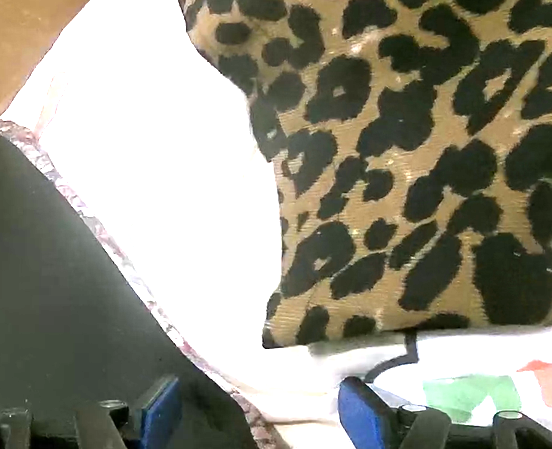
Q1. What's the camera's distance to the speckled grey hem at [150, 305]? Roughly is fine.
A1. Looks like 0.19 m.

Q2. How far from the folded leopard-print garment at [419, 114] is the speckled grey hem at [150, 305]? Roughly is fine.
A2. Roughly 0.14 m in a straight line.

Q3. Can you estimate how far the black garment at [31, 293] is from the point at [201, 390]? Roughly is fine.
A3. 0.17 m

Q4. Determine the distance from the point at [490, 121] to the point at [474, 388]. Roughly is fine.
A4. ~0.08 m

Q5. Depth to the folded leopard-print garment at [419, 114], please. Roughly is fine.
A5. Estimated at 0.14 m.

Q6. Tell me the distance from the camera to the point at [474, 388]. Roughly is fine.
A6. It's 0.12 m away.

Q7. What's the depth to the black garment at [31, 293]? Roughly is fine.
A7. Depth: 0.27 m.

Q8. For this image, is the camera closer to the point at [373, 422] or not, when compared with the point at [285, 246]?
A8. yep

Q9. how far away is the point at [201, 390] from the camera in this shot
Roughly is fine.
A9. About 0.16 m.

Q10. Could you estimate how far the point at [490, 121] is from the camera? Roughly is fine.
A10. Depth: 0.11 m.

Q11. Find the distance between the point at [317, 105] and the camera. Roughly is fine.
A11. Around 0.16 m.

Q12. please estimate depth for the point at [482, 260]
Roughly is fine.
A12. The depth is 0.10 m.

